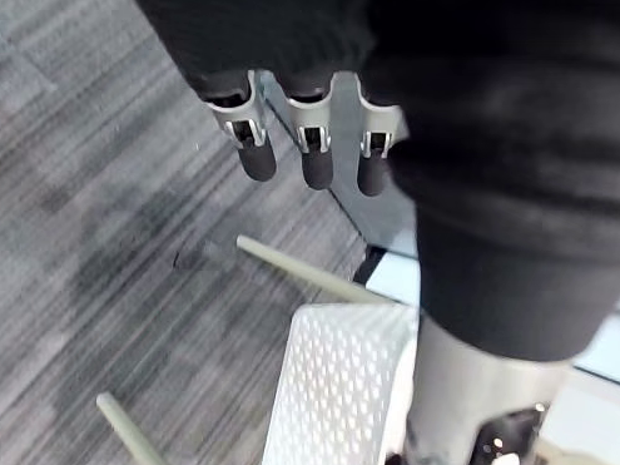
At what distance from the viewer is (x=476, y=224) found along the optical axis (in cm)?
5.8

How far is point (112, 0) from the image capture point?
1.908 ft

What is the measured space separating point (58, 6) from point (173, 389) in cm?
61.9

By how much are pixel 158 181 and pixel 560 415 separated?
79.8 cm

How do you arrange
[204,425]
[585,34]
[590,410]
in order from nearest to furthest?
[585,34]
[590,410]
[204,425]

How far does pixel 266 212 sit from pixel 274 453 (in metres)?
0.51

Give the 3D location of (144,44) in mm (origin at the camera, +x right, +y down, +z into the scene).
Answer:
(-246, -282, 613)

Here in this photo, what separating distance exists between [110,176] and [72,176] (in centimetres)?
4.8

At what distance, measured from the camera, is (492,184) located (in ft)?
0.19

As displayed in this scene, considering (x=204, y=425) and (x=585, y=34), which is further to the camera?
(x=204, y=425)

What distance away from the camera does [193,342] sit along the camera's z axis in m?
0.74

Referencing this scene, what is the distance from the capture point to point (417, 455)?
9.8cm

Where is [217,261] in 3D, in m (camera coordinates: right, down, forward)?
(-0.173, 0.055, 0.741)

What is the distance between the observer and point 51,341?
60.4 cm

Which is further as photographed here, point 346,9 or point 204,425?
point 204,425

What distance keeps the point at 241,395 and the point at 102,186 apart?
1.627 feet

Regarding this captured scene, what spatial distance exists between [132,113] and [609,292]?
66.9 centimetres

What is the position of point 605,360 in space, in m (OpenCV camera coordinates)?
(0.490, 0.212, 0.575)

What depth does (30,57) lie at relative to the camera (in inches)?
21.29

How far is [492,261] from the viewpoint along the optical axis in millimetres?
59

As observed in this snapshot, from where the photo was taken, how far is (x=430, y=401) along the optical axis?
6.5 centimetres

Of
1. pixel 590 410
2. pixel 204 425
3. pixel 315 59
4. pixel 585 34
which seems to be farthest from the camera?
pixel 204 425

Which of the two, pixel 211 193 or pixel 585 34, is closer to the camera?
pixel 585 34
